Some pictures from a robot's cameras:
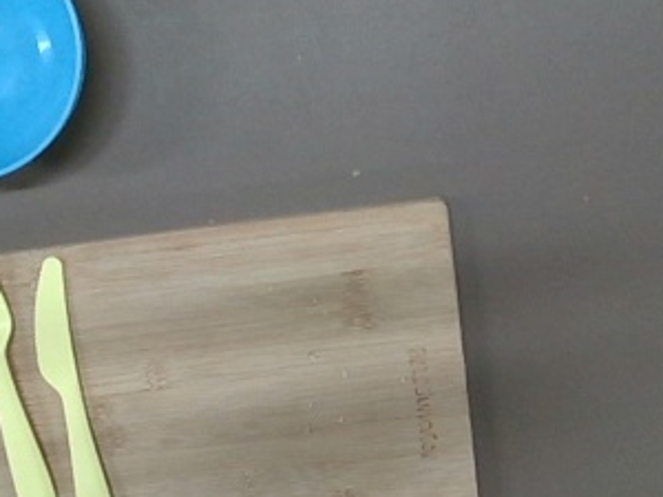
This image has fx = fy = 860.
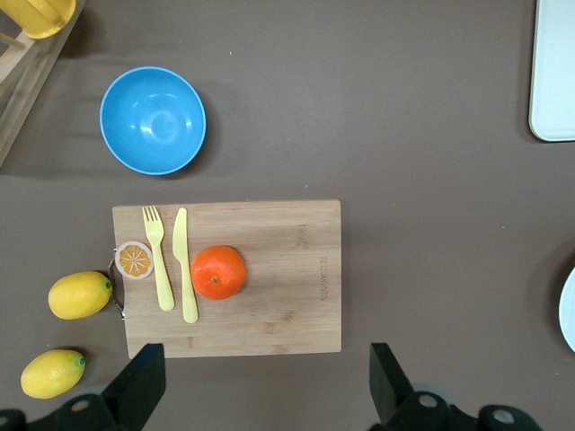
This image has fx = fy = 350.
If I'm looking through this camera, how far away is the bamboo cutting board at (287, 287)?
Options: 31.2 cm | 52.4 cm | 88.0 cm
52.4 cm

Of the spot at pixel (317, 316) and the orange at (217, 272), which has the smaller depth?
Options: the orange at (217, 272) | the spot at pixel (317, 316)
the orange at (217, 272)

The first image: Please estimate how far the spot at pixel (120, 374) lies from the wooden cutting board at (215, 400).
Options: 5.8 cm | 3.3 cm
5.8 cm

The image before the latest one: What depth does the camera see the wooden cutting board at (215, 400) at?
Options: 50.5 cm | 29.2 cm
50.5 cm

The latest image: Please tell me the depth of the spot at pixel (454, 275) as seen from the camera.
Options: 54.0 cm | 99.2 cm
54.0 cm

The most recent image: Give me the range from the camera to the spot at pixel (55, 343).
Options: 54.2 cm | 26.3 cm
54.2 cm

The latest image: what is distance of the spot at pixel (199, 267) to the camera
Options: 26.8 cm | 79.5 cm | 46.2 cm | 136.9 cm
46.2 cm

